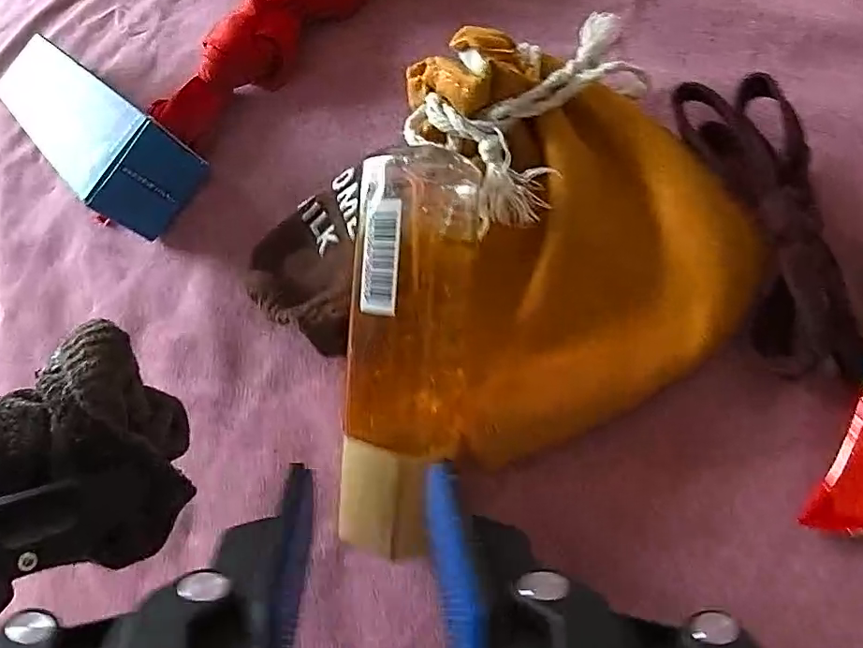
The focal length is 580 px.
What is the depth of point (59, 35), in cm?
33.6
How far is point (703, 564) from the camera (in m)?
0.148
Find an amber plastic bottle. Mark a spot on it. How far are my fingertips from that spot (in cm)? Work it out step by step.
Where the fingertips would meet: at (373, 492), depth ~ 12.9 cm
Amber plastic bottle: at (420, 218), depth ~ 15.7 cm
Ahead = object depth - fingertip depth = 15.7 - 12.9 = 2.8 cm
Right of the fingertips ~ 1.3 cm
Down from the fingertips ~ -6.9 cm
Total distance = sqrt(ahead**2 + right**2 + down**2) = sqrt(2.8**2 + 1.3**2 + (-6.9)**2) = 7.6 cm
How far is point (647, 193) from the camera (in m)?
0.158
